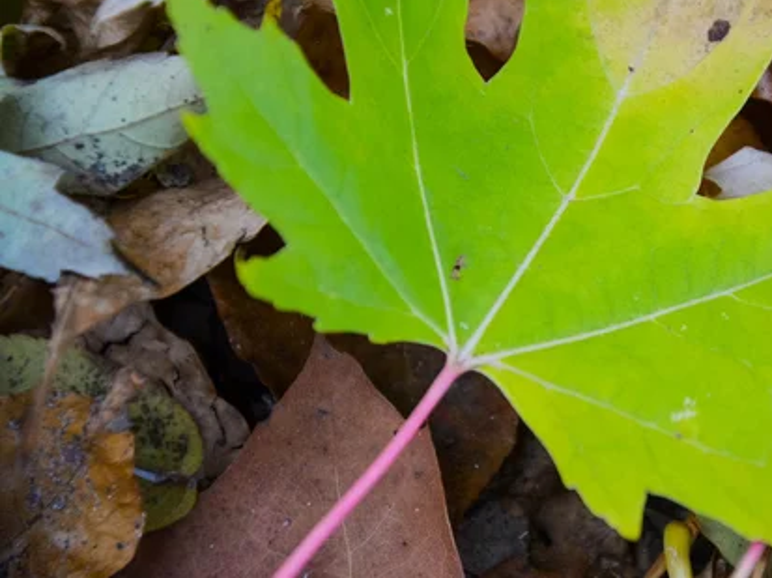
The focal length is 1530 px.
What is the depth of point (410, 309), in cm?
17.6
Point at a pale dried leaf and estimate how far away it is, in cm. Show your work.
Location: (163, 247)
Edge pixels: (71, 309), (240, 197)
Apparent size = √((240 − 71)² + (309 − 197)²) = 203 px
Real size ≈ 2.5 cm
Depth = focal length × real size / apparent size = 1530 × 2.5 / 203 = 18.8 cm
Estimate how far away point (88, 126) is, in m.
0.190
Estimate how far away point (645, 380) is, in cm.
17.3
